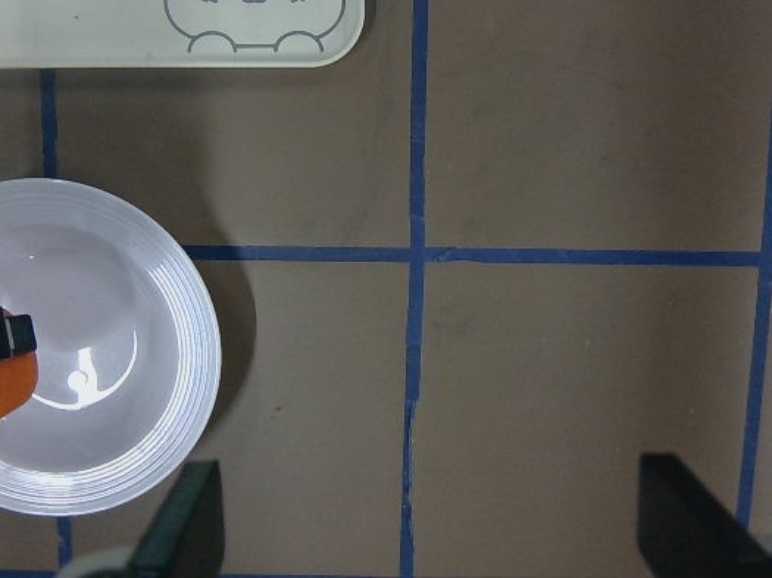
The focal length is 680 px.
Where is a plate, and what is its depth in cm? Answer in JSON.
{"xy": [63, 253], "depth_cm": 45.0}
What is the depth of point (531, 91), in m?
0.450
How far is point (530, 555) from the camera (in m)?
0.494
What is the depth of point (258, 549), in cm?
49.4
